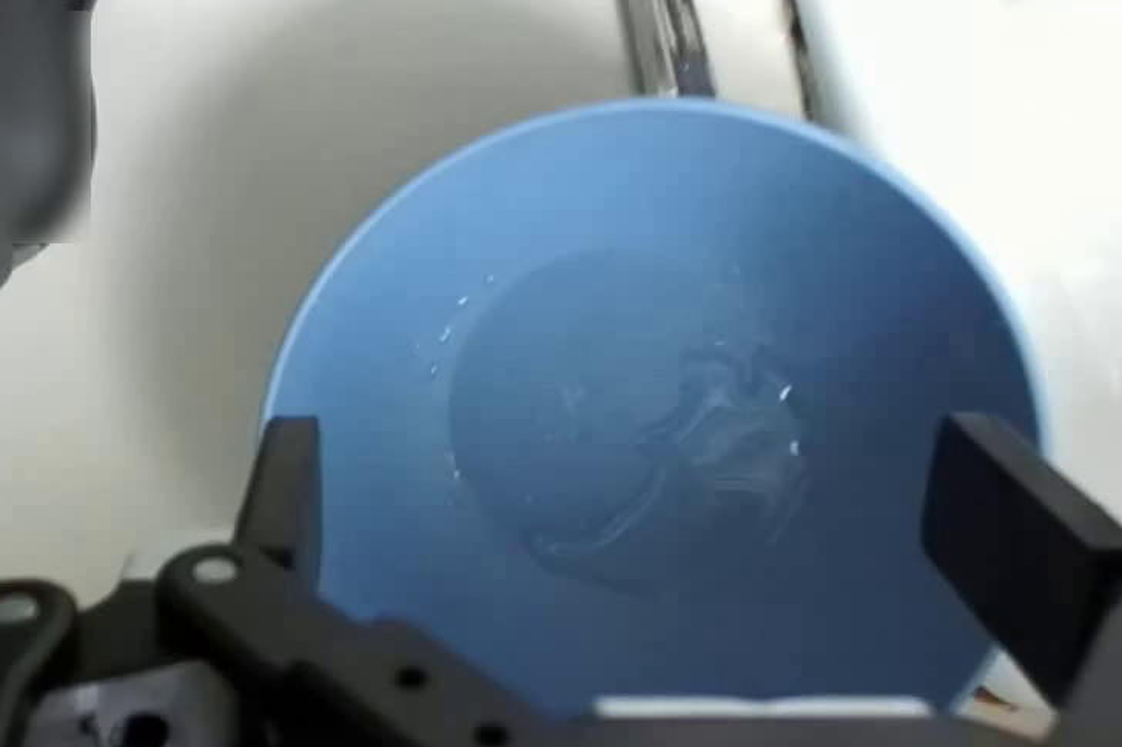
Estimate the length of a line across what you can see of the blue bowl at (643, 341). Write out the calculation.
True size ≈ 13.2 cm
Edges: (318, 416), (1033, 392)
Size in pixels = √((1033 − 318)² + (416 − 392)²) = 715 px
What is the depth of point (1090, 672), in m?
0.09
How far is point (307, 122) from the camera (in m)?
0.29
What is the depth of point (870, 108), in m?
0.28
